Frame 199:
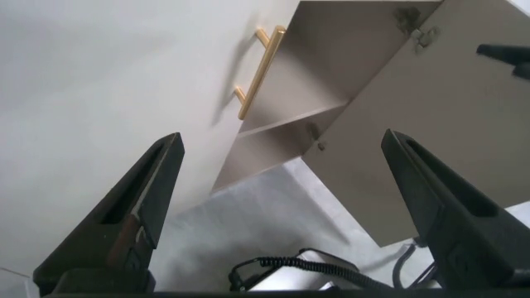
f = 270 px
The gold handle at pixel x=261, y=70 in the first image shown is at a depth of 32.2 cm.
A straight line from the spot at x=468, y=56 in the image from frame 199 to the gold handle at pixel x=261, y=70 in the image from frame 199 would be 41.5 cm long.
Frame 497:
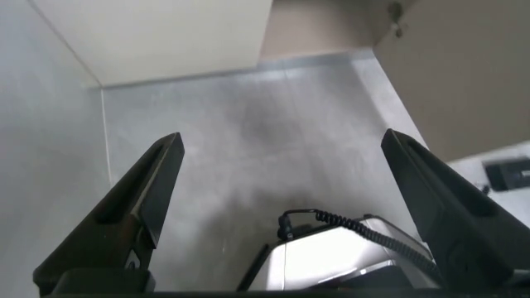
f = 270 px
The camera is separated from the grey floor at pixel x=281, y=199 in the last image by 77.9 cm.
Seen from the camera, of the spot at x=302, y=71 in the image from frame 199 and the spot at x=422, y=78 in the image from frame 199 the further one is the spot at x=302, y=71 in the image from frame 199.
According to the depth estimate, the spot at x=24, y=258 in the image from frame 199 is 43.8 cm from the camera.
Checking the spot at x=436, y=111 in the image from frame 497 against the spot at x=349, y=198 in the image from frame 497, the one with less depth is the spot at x=436, y=111 in the image from frame 497.
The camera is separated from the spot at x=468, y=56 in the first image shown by 48.3 cm.
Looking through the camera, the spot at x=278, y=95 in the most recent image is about 85.4 cm away.
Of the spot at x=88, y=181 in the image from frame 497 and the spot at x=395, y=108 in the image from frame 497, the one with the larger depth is the spot at x=395, y=108 in the image from frame 497.
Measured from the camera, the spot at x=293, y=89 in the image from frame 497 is 86.8 cm away.
